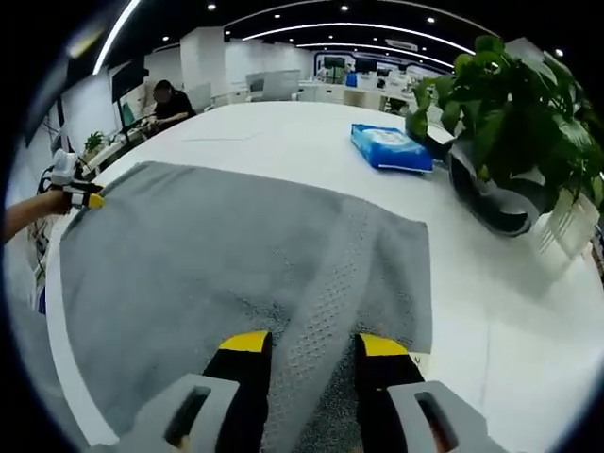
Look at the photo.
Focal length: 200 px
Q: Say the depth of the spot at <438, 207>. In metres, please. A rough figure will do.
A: 0.22 metres or so.
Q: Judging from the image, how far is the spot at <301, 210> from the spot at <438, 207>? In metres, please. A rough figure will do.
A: 0.18 metres
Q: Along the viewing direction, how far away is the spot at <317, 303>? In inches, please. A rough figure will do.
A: It's about 5 inches away.
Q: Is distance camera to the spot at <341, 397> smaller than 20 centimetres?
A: Yep.
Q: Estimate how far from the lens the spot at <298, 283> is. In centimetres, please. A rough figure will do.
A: Maybe 13 centimetres.
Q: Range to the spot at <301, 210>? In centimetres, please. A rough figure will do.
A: Maybe 19 centimetres.
